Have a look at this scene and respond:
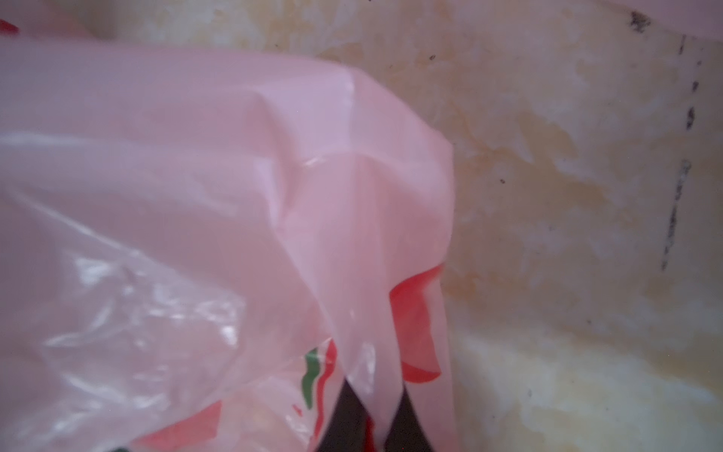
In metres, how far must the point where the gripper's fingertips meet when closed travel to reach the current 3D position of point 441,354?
0.05

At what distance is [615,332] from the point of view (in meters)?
0.11

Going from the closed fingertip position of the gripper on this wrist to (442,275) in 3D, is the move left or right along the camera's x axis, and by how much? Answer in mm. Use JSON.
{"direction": "right", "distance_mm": 38}

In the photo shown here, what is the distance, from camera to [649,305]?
10.4 centimetres

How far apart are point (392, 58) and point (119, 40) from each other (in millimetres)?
172

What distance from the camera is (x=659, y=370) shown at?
0.10m

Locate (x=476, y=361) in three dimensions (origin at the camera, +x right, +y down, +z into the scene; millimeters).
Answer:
(54, 59, 118)

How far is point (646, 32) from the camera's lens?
0.10 m

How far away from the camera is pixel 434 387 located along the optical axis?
12.1 centimetres

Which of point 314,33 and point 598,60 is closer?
point 598,60

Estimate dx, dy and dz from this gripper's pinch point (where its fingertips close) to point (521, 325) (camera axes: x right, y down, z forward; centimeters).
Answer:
(7.2, -0.8, 1.9)

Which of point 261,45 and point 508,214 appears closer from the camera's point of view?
point 508,214

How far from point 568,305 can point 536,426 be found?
53mm

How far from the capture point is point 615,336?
0.349ft

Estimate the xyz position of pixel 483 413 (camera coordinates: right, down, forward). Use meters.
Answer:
(0.057, 0.082, 0.117)

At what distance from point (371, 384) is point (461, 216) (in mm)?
79

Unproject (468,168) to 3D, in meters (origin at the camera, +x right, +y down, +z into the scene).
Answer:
(0.050, -0.025, 0.119)

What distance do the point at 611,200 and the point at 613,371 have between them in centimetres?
6.7

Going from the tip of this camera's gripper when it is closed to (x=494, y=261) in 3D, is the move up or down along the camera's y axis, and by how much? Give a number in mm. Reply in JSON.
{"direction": "up", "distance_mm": 35}

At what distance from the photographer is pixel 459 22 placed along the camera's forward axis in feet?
0.39

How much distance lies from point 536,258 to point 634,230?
3.8 cm

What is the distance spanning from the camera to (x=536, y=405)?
0.11 meters

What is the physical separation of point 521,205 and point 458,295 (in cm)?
4.8

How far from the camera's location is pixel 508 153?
115 millimetres

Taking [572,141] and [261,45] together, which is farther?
[261,45]
